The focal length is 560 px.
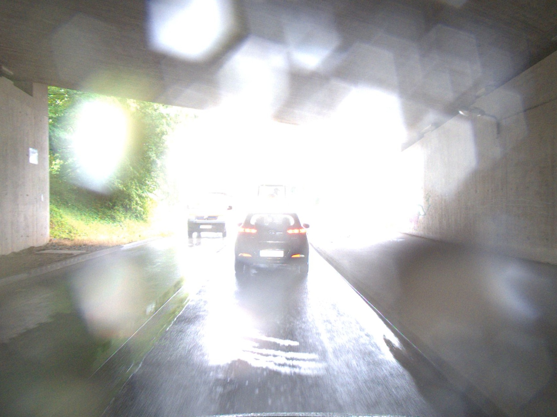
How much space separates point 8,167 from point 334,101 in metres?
10.6

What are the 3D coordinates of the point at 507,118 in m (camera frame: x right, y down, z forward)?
(6.32, -2.38, 15.51)

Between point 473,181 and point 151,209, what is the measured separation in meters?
19.5

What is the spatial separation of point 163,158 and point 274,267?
16.9m

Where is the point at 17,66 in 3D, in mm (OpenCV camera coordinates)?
(-7427, -3872, 16039)

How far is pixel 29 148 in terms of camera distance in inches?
684

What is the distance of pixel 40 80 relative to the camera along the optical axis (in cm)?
1745

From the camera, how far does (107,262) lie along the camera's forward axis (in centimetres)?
1492

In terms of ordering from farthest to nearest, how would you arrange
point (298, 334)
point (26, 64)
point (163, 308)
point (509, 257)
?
point (26, 64), point (509, 257), point (298, 334), point (163, 308)

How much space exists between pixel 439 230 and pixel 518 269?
986 centimetres

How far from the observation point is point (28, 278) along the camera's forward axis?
1147cm

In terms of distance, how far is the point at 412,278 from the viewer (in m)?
11.1

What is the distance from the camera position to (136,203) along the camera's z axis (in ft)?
91.8

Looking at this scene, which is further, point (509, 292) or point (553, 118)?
point (553, 118)

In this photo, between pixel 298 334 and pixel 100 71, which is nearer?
pixel 298 334

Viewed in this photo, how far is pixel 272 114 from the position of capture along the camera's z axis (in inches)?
857

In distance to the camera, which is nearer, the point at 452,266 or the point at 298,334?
the point at 298,334

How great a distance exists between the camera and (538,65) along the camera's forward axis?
13.7 metres

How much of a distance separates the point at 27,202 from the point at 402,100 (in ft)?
41.3

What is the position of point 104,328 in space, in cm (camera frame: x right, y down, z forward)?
(-217, 143, 702)

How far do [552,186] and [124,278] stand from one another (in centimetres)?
990

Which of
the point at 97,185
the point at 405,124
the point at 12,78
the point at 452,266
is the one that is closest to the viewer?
the point at 452,266

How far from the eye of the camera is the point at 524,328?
6492 millimetres
